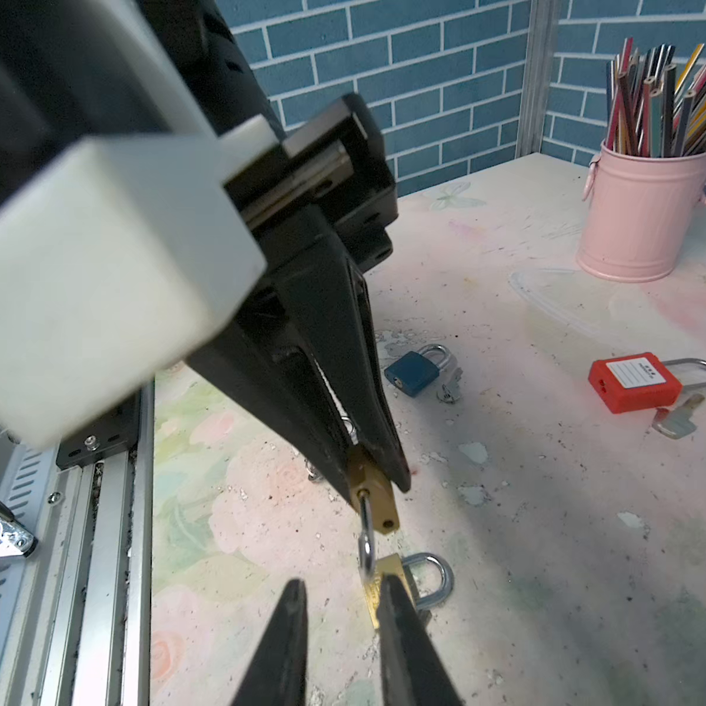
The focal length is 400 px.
Question: To approach the red padlock near (x=635, y=383) from the side facing the dark blue padlock near (x=411, y=371), do I come in from the right or left, in the camera view?
Answer: left

Question: Pick the item nearer the photo's right edge: the silver key near (x=674, y=425) or the dark blue padlock near (x=411, y=371)?
Answer: the silver key

Question: Turning the picture 90 degrees anticlockwise into portrait, which half would hold the red padlock near (x=635, y=383), the top or bottom?
Answer: top

Question: Does moving the silver key near (x=674, y=425) to the image centre require decreasing its x-coordinate?
Answer: yes

